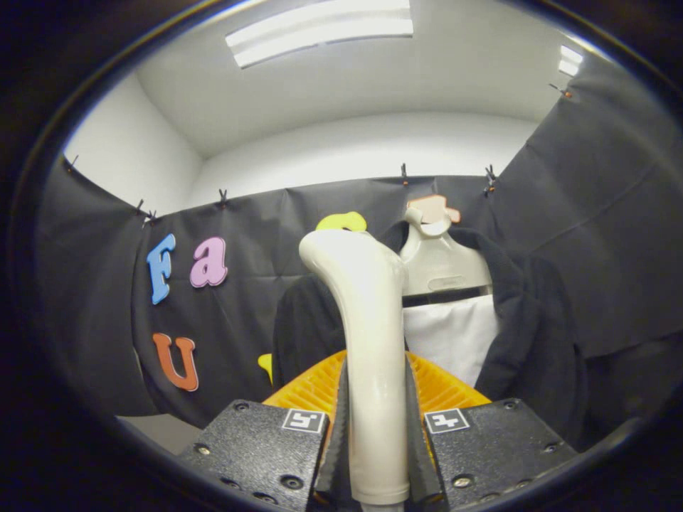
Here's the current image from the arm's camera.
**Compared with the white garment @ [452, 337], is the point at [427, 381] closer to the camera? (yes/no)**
Yes.

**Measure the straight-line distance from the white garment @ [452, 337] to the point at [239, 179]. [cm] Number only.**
150.7

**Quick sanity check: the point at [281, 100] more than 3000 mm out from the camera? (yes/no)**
No.

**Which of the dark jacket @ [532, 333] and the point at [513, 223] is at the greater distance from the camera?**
point at [513, 223]

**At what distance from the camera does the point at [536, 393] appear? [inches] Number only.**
5.4

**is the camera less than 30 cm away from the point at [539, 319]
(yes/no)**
Yes.

